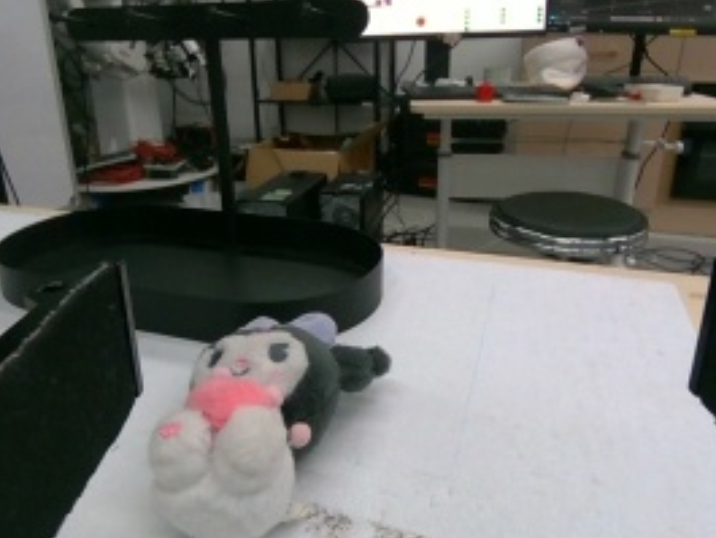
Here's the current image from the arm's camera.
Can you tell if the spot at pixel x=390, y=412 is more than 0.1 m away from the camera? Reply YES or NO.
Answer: YES
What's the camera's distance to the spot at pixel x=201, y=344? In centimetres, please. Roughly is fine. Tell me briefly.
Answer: The range from the camera to the spot at pixel x=201, y=344 is 35 cm.
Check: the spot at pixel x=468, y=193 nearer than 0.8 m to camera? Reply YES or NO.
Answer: NO
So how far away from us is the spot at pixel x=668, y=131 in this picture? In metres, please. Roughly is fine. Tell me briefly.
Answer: In this image, the depth of the spot at pixel x=668, y=131 is roughly 2.27 m.
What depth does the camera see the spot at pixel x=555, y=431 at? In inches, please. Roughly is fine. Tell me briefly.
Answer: In this image, the depth of the spot at pixel x=555, y=431 is roughly 11 in.
